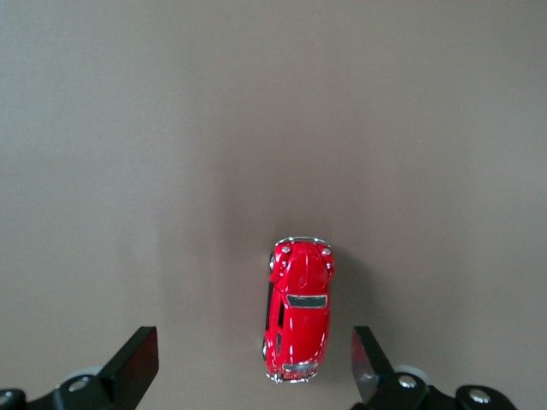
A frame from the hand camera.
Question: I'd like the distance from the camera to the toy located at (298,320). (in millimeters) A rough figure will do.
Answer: 233

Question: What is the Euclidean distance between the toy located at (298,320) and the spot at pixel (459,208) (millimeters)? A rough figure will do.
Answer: 175

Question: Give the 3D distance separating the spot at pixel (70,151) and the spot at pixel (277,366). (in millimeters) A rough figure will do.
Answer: 211

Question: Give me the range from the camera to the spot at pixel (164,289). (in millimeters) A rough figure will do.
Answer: 245

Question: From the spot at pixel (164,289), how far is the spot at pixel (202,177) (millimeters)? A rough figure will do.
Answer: 87

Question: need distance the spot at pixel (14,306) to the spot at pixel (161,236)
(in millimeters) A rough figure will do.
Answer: 108

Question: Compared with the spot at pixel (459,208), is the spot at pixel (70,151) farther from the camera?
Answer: No.

